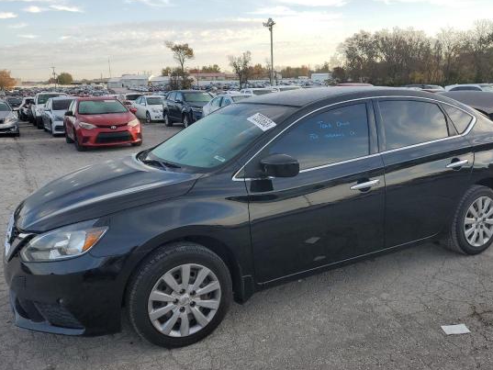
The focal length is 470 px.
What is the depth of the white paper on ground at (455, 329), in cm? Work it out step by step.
Endpoints: (442, 330), (468, 328)
True size ≈ 19.2 cm
Size in pixels = √((468 - 442)² + (330 - 328)²) = 26 px
Distance from the camera = focal length × true size / size in pixels = 470 × 19.2 / 26 = 347.1 cm
